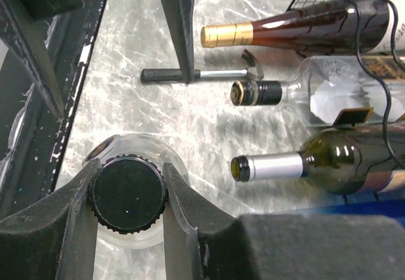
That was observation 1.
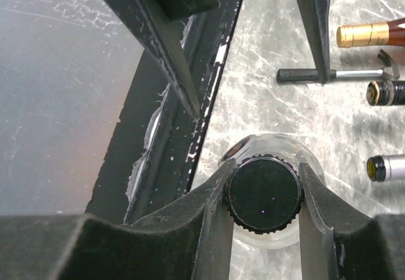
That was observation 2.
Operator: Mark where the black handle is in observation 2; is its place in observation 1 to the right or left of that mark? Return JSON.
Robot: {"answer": "left"}
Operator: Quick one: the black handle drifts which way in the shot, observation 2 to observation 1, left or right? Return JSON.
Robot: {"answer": "left"}
